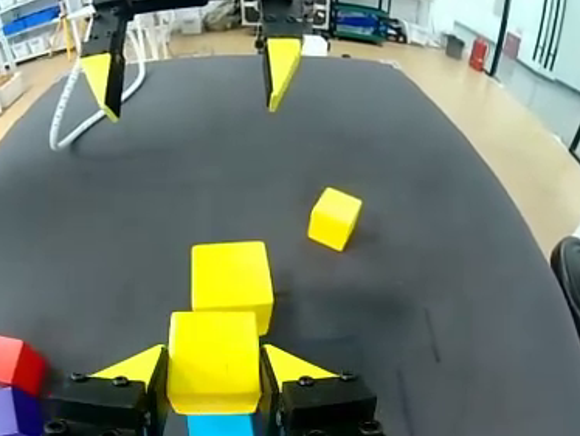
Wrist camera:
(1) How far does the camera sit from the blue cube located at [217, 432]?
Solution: about 127 mm
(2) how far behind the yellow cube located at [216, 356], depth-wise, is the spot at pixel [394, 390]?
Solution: about 84 mm
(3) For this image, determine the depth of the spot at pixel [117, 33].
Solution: about 156 mm
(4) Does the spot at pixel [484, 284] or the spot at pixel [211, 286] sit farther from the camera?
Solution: the spot at pixel [484, 284]
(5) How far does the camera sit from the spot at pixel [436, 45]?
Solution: about 3978 mm
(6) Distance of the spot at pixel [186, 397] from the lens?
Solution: about 84 mm
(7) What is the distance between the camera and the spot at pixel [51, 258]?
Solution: about 214 mm
